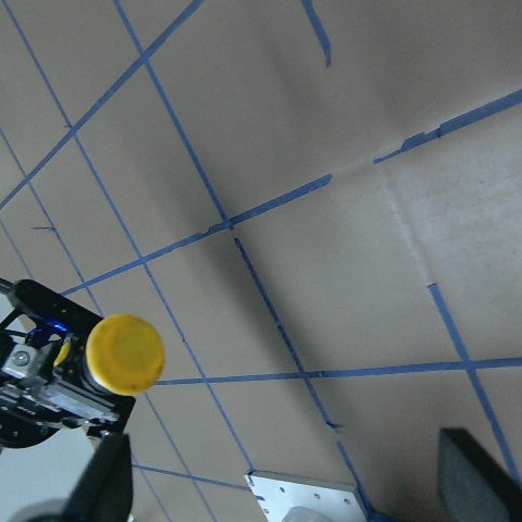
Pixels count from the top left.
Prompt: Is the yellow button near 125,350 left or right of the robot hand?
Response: left

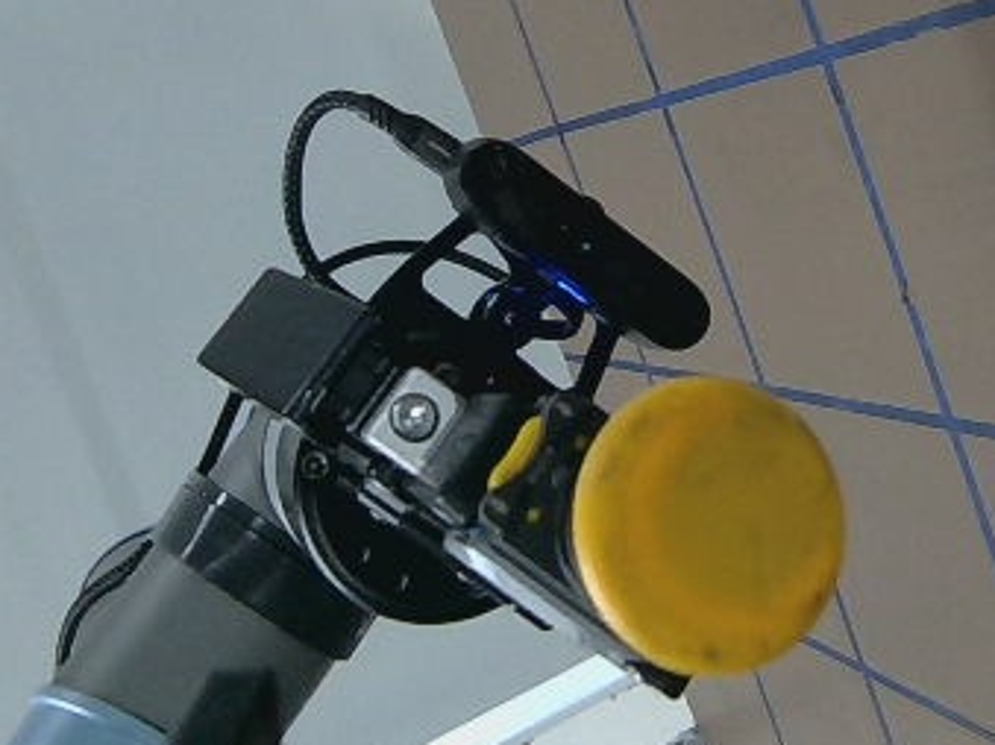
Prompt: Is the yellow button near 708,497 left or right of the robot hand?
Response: right

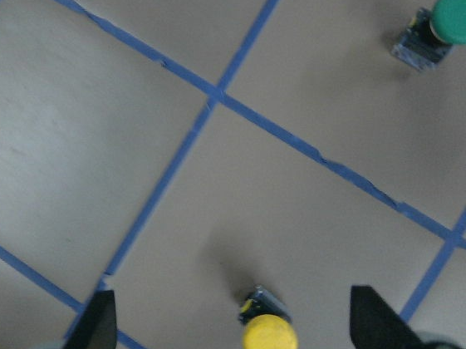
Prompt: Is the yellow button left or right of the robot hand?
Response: right

